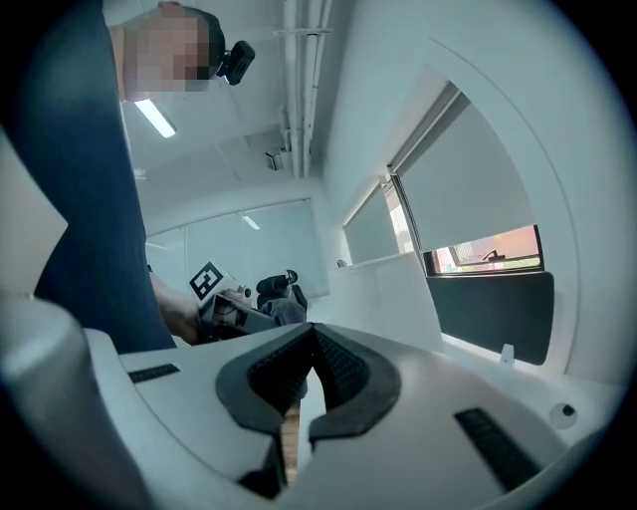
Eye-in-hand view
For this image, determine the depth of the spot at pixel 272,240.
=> 2.37 m
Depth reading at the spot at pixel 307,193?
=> 2.52 m
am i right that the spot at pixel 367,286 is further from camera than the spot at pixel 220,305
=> No
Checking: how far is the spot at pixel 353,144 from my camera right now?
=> 1.12 m
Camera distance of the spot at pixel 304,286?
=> 2.31 m
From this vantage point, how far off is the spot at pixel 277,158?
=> 2.32 m
